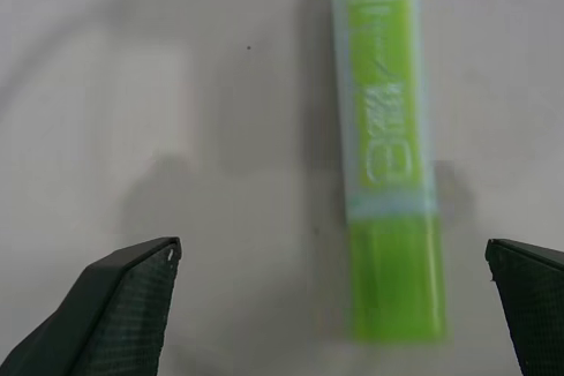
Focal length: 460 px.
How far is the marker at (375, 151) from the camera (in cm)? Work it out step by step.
Real span ≈ 2.2 cm
Edge pixels: (342, 153), (430, 148)
Apparent span = √((430 − 342)² + (153 − 148)²) = 88 px
Depth = focal length × real span ÷ apparent span = 460 × 2.2 ÷ 88 = 11.5 cm
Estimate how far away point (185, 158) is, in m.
0.131
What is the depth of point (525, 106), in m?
0.122
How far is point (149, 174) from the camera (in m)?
0.131
